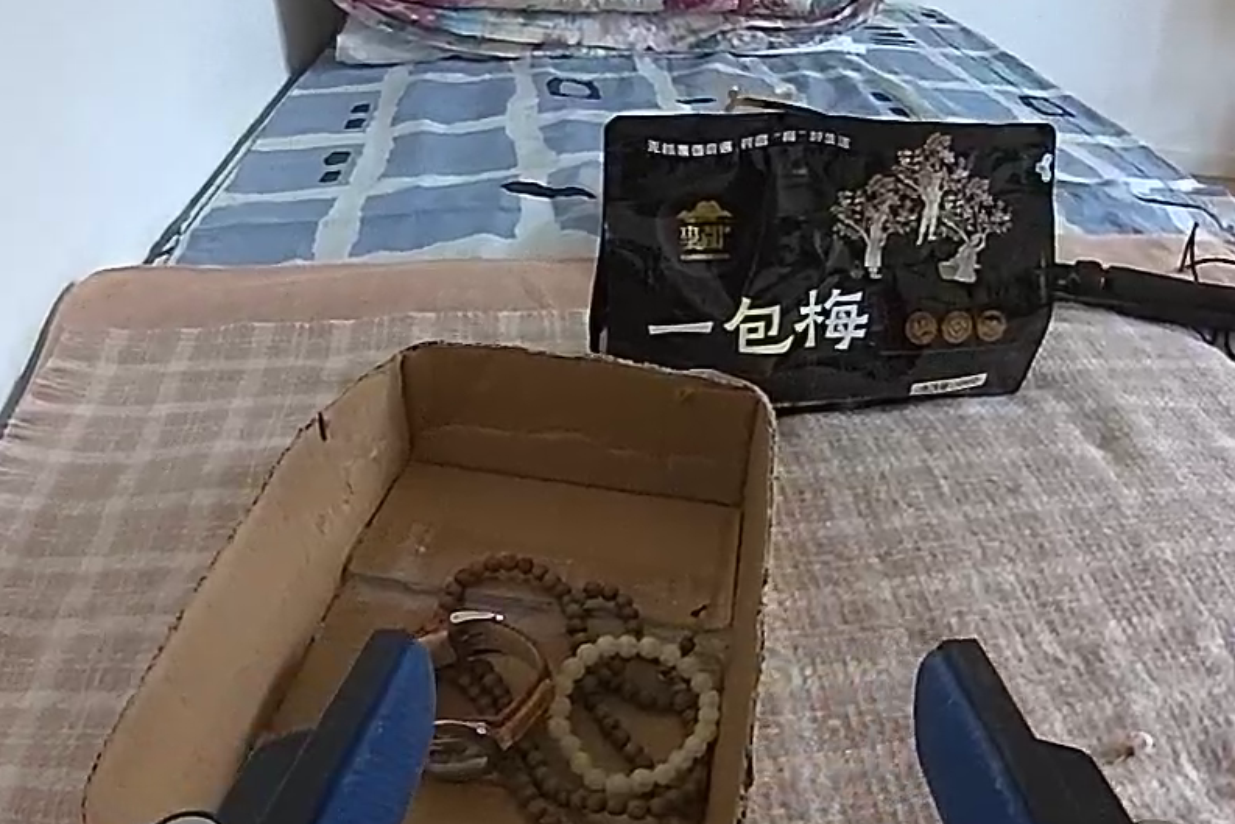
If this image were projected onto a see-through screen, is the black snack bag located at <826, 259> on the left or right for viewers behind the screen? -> left
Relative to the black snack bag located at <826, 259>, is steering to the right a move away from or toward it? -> toward
